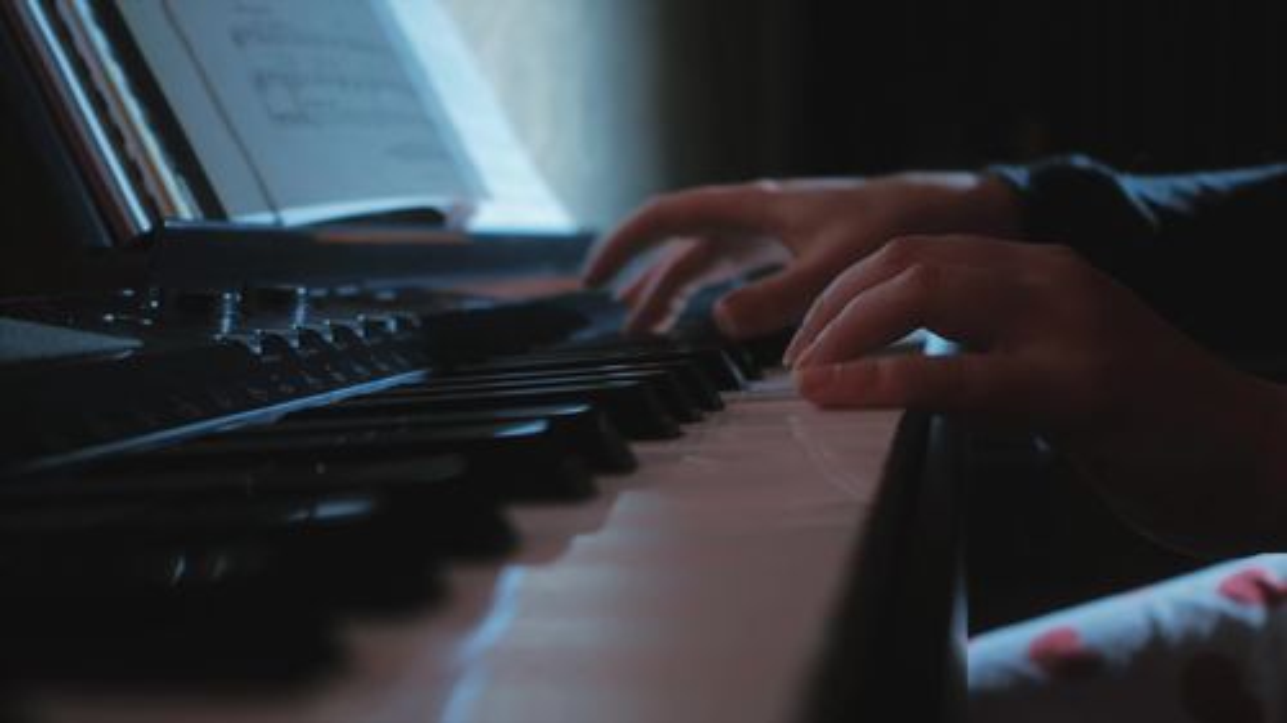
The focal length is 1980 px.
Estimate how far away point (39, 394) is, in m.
0.381
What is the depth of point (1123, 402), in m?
0.487
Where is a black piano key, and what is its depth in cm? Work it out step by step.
Location: (377, 446)
Edges: (135, 461), (583, 461)
Apparent span = 583 − 135 = 448 px
Physical span ≈ 8.5 cm
Distance from the camera = focal length × physical span ÷ apparent span = 1980 × 8.5 ÷ 448 = 37.6 cm
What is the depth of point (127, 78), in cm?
52.2
